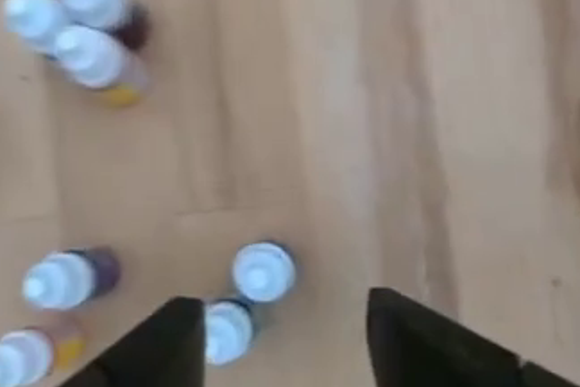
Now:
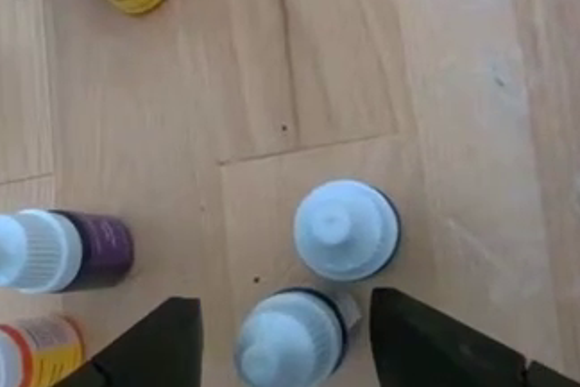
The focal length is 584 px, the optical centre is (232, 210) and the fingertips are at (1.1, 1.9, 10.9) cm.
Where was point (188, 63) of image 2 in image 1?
[157, 145]
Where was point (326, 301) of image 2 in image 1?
[246, 308]
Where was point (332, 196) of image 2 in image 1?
[255, 241]
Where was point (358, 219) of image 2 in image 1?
[272, 258]
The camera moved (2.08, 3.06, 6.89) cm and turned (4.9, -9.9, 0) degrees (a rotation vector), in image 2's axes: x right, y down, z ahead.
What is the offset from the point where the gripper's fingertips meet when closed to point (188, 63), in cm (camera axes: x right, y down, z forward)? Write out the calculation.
In image 1: (157, 145)
Lens distortion: small
With the camera's turn undone = (157, 145) rotated by (-4.9, 9.9, 0) degrees = (259, 196)
Disparity in y = 196 - 63 = 133 px
Pixels from centre = 196 - 210 = -14 px
Depth = (focal length * move down - pixels from centre * move ahead) / disparity = (584 * 3.06 - (-14) * 6.89) / 133 = (1787.04 - (-96.46)) / 133 = 1883.5 / 133 = 14.2 cm
Right of the camera = (x - centre x) * depth / focal length = (188 - 232) * 14.2 / 584 = -1.1 cm
Down from the camera = (y - centre y) * depth / focal length = (63 - 210) * 14.2 / 584 = -3.6 cm
From the fingertips = (right, down, depth) - fingertips = (-1.1, -3.6, 14.2) - (1.1, 1.9, 10.9) = (-2.2, -5.5, 3.3) cm
Between the fingers? no
